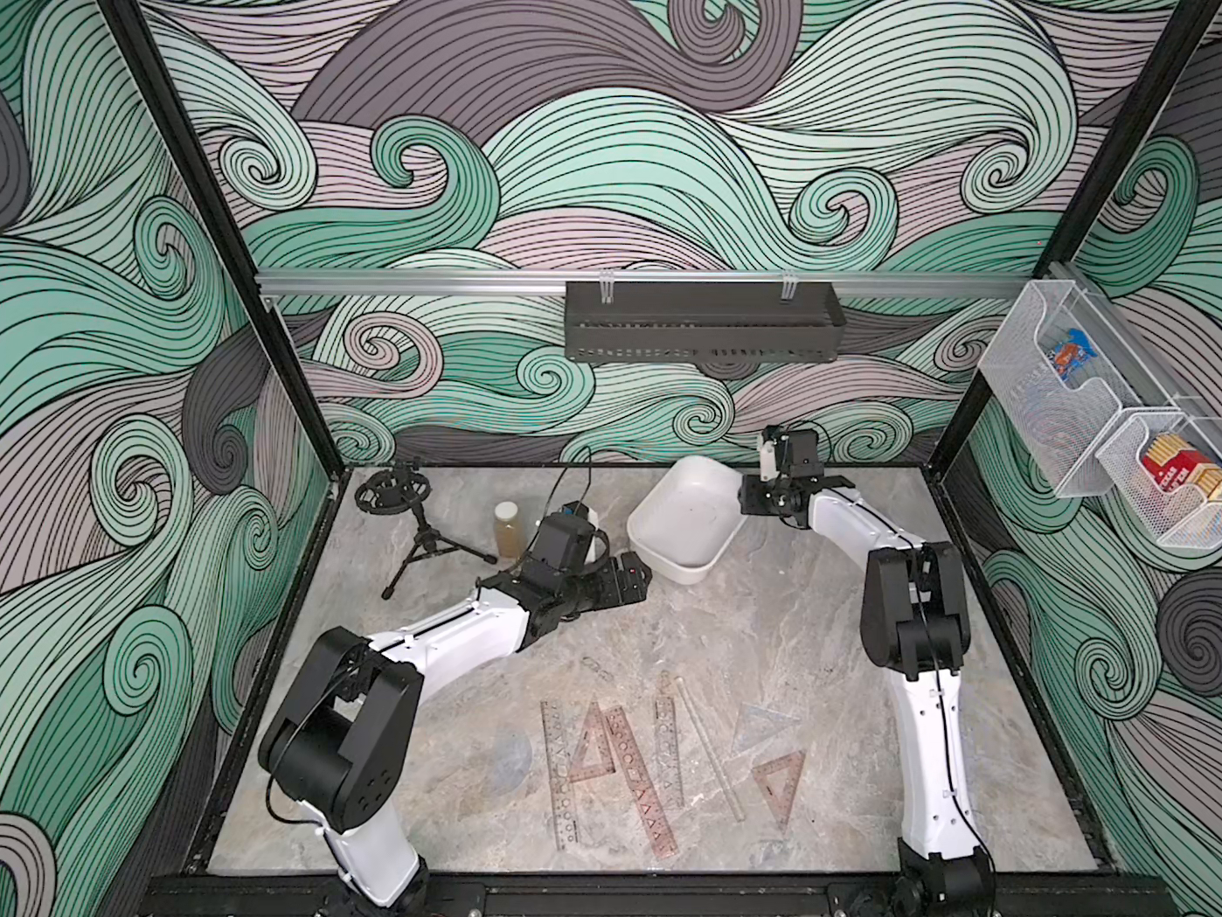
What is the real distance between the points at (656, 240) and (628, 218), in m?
0.056
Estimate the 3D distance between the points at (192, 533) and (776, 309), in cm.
89.0
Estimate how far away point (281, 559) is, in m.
1.091
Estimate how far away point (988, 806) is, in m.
0.836
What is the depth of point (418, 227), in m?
0.928
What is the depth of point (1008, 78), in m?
0.779
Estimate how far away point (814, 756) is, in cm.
87.5
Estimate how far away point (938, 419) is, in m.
1.193
